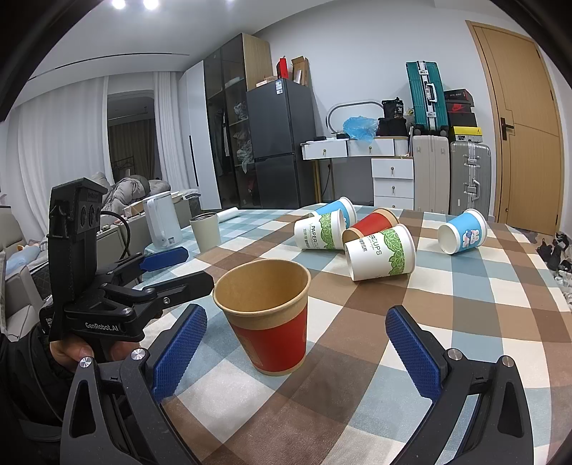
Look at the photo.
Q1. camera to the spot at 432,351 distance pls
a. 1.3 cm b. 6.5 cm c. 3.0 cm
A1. b. 6.5 cm

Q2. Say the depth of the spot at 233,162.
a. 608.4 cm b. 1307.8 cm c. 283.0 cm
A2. c. 283.0 cm

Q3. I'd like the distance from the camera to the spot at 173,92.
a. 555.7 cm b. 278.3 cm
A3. b. 278.3 cm

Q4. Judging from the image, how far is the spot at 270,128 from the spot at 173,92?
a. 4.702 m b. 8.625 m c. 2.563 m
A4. c. 2.563 m

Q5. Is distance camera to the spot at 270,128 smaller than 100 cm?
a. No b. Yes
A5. a. No

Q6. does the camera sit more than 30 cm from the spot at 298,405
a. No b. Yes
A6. a. No

